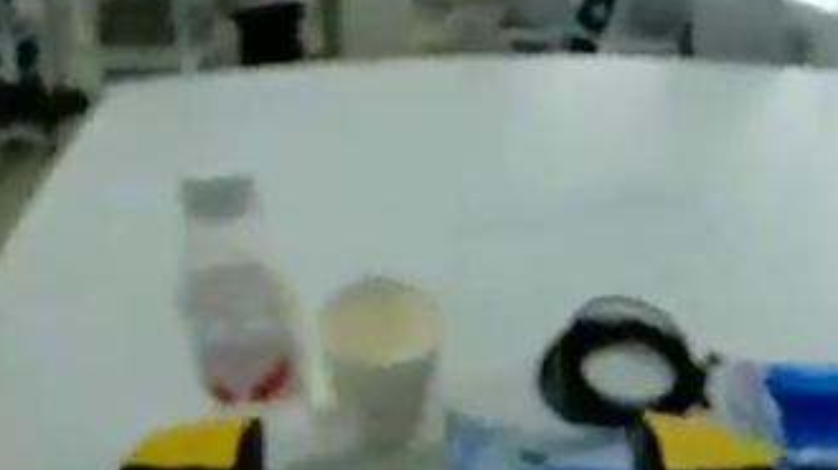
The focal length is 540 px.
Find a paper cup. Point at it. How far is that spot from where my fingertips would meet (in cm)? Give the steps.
Where the fingertips would meet: pixel (432, 410), depth ≈ 12.4 cm
Paper cup: pixel (379, 321), depth ≈ 27.6 cm
Ahead = object depth − fingertip depth = 27.6 − 12.4 = 15.2 cm
Right of the fingertips ≈ -3.0 cm
Down from the fingertips ≈ 1.2 cm
Total distance = √(ahead² + right² + down²) = √(15.2² + (-3.0)² + 1.2²) = 15.5 cm
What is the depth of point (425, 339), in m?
0.265
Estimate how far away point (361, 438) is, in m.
0.278
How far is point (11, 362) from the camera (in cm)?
29.1
